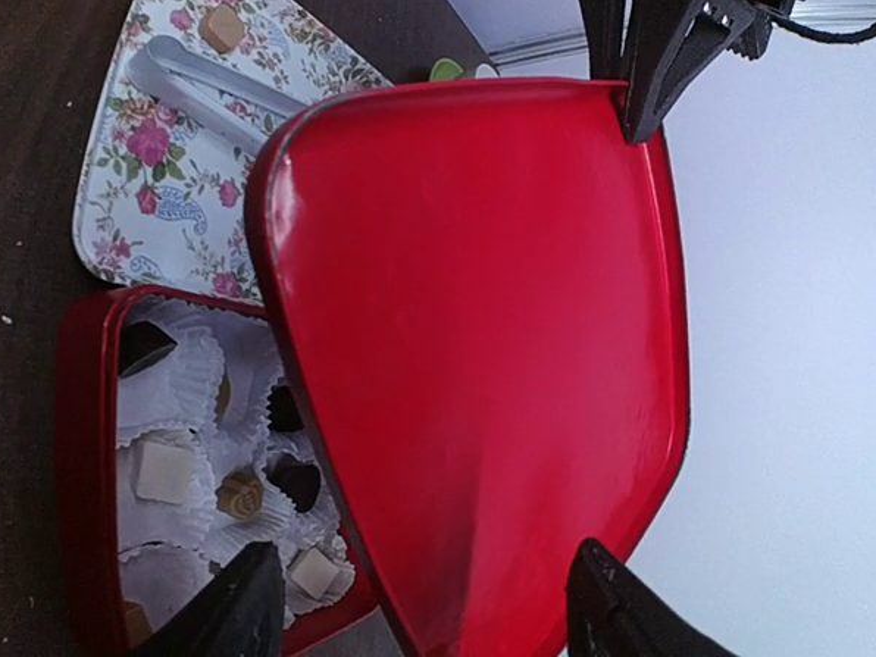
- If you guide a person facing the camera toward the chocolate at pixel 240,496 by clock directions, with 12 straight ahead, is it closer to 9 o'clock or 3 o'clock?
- 3 o'clock
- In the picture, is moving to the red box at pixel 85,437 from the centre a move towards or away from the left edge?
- towards
